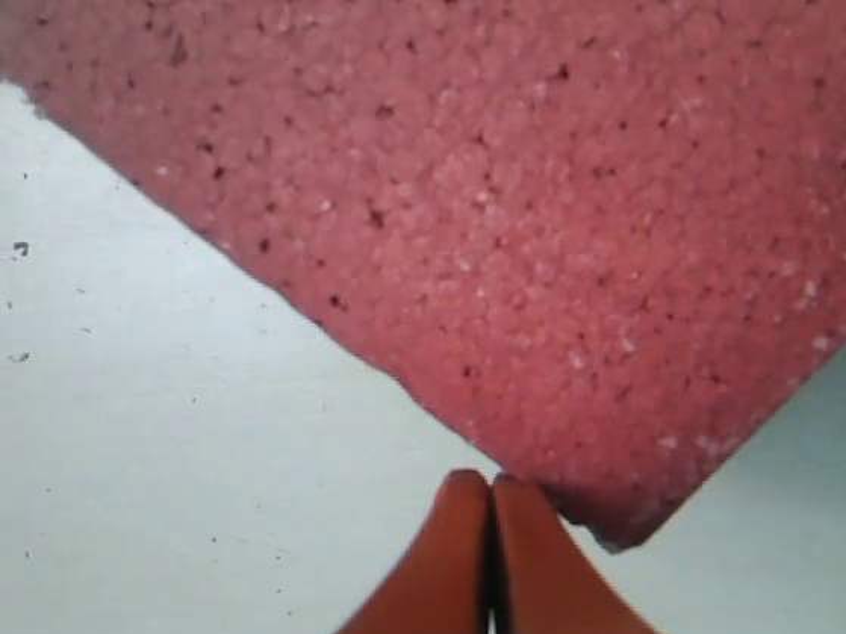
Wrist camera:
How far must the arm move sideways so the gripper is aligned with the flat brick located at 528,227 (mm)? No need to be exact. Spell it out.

Right five millimetres

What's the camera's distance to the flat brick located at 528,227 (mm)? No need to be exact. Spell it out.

One hundred eleven millimetres

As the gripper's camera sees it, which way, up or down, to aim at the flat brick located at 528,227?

Up

